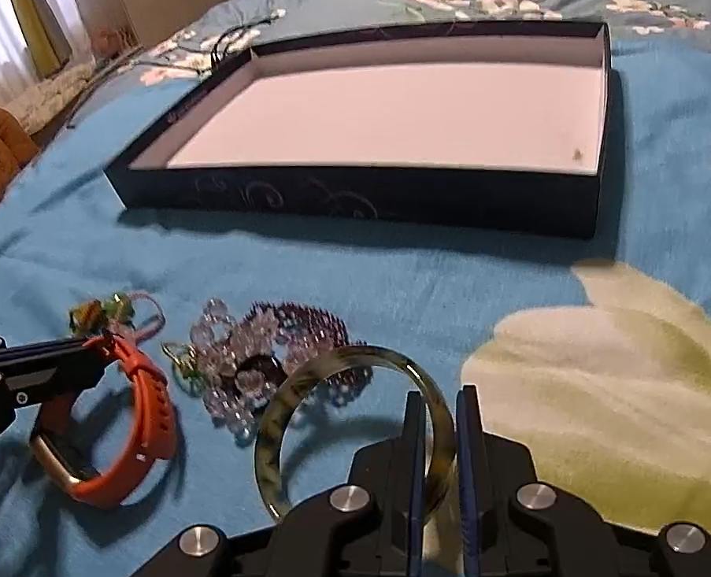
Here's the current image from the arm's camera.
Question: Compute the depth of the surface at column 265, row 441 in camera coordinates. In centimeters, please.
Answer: Its depth is about 13.4 centimeters.

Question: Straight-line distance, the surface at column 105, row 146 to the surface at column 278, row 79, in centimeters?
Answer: The distance is about 18.3 centimeters.

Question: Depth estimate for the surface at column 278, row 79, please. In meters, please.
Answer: Somewhere near 0.383 meters.

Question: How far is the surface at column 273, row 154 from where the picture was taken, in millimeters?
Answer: That's 289 millimeters.

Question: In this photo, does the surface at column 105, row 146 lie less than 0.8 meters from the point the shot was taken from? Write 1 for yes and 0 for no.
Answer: 1

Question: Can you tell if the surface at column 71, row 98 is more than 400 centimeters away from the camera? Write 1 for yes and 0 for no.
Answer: 0

